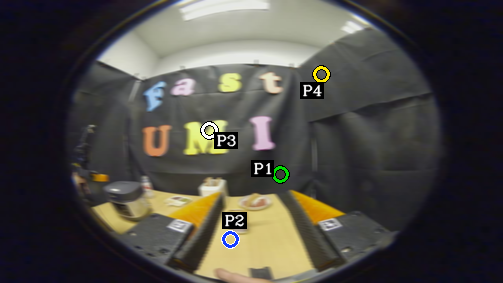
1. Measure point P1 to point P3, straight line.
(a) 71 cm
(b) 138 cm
(a)
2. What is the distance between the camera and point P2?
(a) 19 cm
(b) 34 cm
(b)
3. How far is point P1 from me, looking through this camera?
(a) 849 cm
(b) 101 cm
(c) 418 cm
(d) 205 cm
(b)
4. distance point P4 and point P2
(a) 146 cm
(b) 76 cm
(a)
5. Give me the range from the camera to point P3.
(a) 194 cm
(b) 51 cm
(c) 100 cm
(c)
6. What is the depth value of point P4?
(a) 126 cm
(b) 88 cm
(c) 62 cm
(b)
